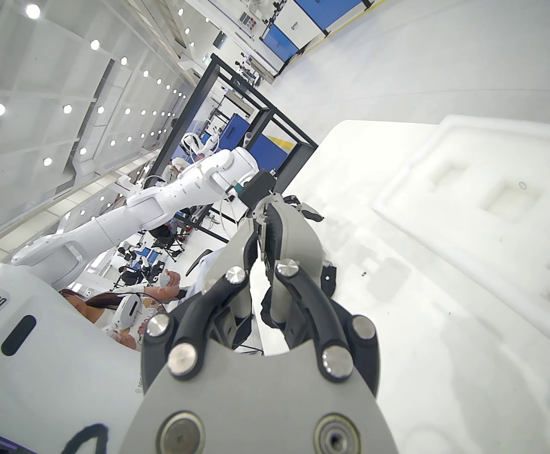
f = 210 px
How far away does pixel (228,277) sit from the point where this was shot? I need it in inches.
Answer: 3.3 in
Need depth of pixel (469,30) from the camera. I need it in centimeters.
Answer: 113.6 cm
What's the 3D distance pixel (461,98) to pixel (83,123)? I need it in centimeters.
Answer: 611.8 cm
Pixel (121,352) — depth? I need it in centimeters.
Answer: 39.0 cm
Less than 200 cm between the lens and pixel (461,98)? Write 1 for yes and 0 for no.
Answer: 1
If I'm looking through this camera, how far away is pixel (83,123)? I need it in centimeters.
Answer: 422.1 cm
